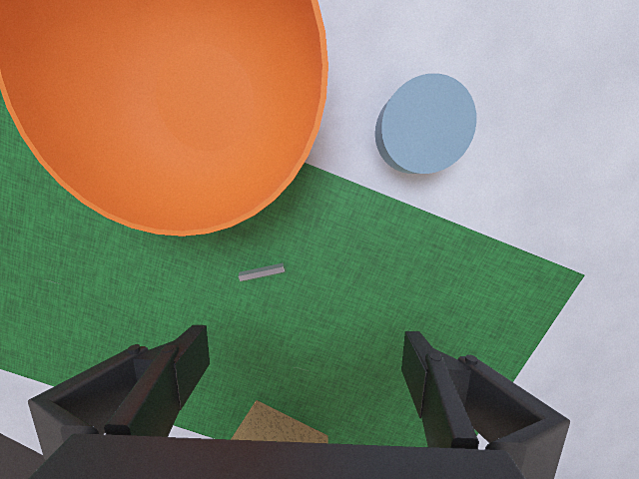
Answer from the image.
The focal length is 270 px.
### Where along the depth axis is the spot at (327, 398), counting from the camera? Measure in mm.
It's 242 mm away.

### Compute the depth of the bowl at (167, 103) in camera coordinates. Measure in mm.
184 mm.

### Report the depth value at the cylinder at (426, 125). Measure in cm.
Close to 16.6 cm.

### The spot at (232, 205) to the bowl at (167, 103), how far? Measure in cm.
approx 8.7 cm

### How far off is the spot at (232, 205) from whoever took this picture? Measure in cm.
Approximately 17.2 cm.

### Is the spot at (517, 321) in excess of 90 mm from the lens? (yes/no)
Yes.

